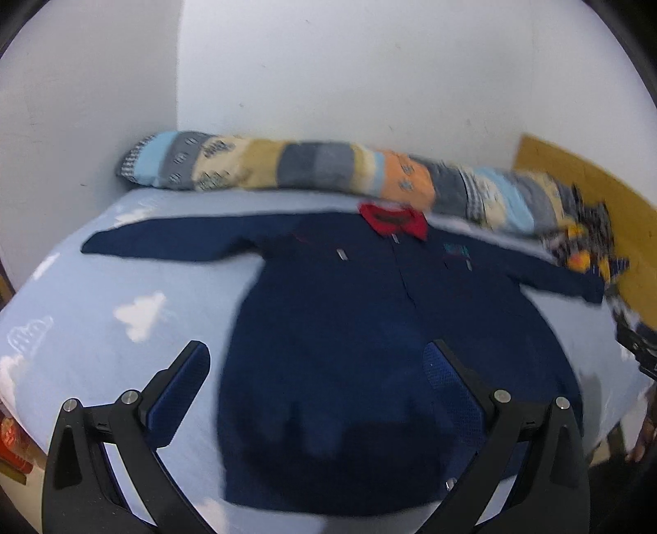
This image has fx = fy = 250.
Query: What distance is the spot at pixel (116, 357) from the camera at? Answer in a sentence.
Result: As far as I can tell, the spot at pixel (116, 357) is 223 mm from the camera.
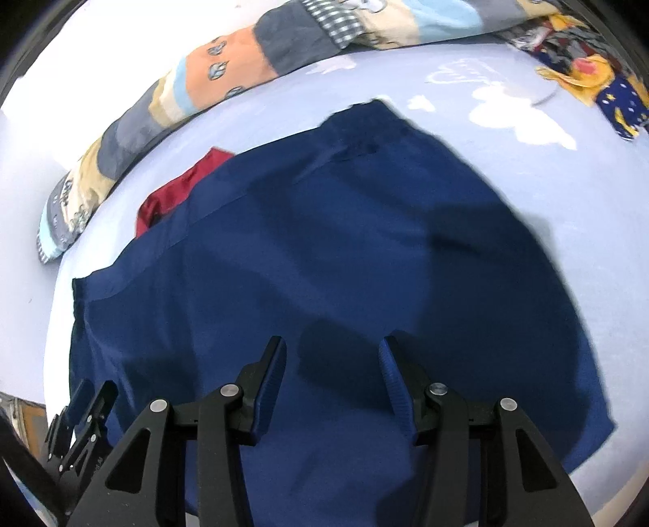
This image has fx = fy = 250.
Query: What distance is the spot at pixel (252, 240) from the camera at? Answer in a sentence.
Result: As far as I can tell, the spot at pixel (252, 240) is 163 mm from the camera.
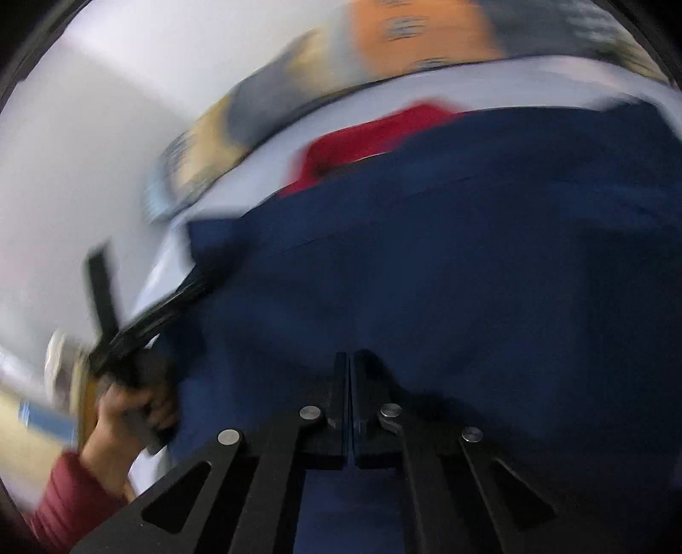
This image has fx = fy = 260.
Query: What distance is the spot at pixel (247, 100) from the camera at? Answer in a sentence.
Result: As far as I can tell, the spot at pixel (247, 100) is 341 mm from the camera.
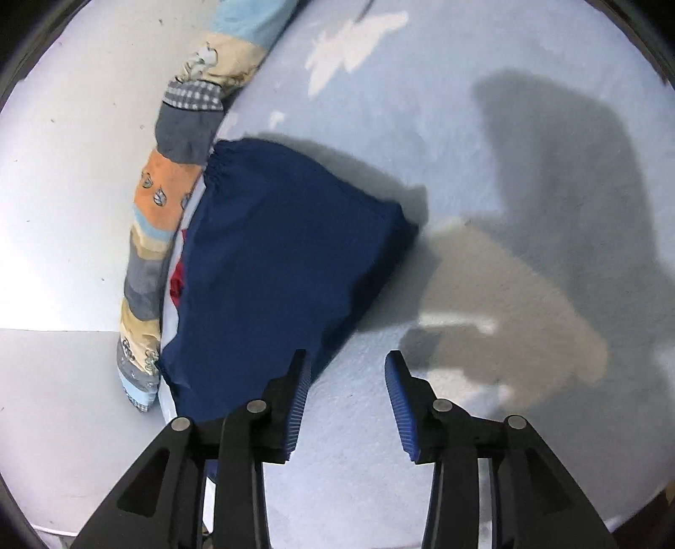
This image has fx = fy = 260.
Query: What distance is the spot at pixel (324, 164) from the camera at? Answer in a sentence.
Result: As far as I can tell, the spot at pixel (324, 164) is 181 mm from the camera.
